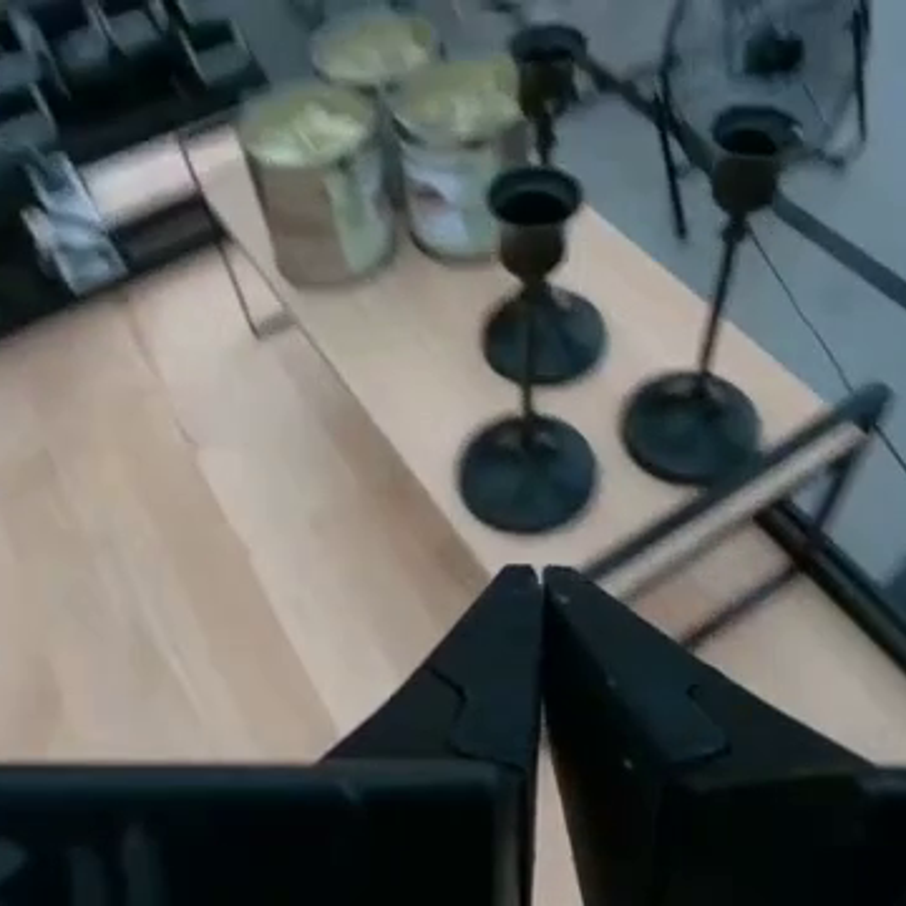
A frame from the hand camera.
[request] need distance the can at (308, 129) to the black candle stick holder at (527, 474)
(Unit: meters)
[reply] Somewhere around 0.231 meters.
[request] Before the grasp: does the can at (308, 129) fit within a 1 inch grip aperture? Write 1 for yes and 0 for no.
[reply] 0
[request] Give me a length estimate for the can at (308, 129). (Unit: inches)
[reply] About 4.4 inches.
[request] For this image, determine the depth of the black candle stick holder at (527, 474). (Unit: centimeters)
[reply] It's 39.4 centimeters away.
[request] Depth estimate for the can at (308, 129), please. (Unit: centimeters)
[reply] The camera is 45.0 centimeters from the can at (308, 129).
